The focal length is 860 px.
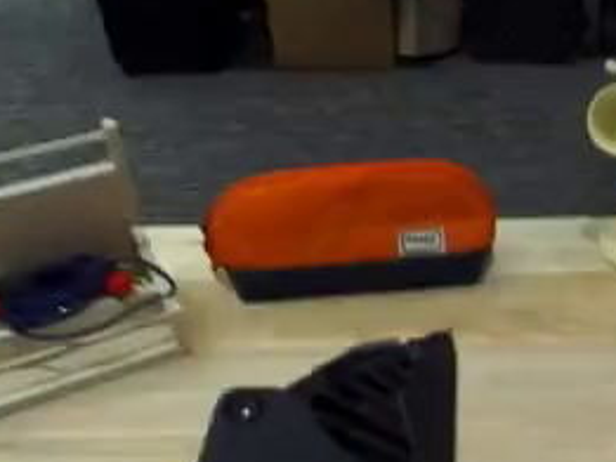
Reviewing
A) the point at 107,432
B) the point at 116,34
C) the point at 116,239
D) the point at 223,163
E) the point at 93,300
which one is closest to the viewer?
the point at 107,432

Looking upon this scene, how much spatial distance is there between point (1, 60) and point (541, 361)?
140.08 inches

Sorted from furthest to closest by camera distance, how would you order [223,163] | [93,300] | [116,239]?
[223,163] → [116,239] → [93,300]

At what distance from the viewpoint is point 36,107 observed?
3358mm

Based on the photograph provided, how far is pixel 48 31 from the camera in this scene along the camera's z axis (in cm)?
403.0

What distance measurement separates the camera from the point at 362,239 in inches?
27.45

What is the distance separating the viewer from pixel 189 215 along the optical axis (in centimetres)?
260.8

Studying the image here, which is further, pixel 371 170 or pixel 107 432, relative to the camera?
pixel 371 170

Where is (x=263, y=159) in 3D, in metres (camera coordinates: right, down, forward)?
(-0.134, -0.228, 2.843)

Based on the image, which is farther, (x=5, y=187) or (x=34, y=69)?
(x=34, y=69)

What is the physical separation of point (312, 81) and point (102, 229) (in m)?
2.676

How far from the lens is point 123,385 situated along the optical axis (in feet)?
2.176

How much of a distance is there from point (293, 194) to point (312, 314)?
0.099 metres

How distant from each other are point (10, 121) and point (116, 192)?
2.741 meters

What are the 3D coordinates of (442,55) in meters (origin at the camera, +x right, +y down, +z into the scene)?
(0.539, -0.699, 3.431)

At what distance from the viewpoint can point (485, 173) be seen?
262.0 cm

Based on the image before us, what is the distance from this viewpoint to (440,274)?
711 millimetres

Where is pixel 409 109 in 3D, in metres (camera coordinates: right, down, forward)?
(0.363, -0.429, 3.056)

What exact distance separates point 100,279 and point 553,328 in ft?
1.149

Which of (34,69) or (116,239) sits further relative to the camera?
(34,69)

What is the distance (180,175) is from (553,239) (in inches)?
84.57

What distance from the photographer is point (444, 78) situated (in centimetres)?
324.2

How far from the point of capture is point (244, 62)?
11.640 ft
